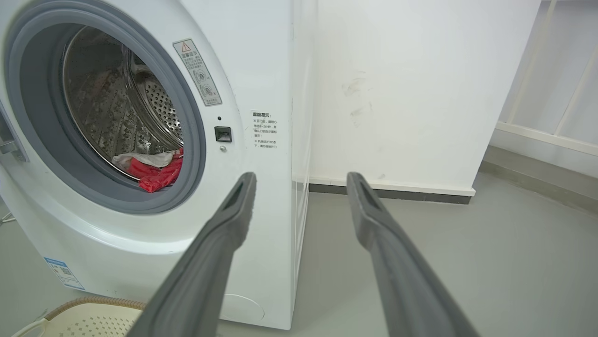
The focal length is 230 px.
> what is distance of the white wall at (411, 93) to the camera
81.3 centimeters
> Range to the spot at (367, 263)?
71.6 centimeters
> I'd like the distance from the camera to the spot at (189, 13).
24.3 centimeters
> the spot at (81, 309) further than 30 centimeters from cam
Yep
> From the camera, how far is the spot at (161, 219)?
42.7 centimeters
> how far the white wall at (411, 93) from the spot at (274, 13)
72.4 centimeters
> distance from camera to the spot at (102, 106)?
55.9 centimeters
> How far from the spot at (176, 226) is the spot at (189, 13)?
35.0 centimeters
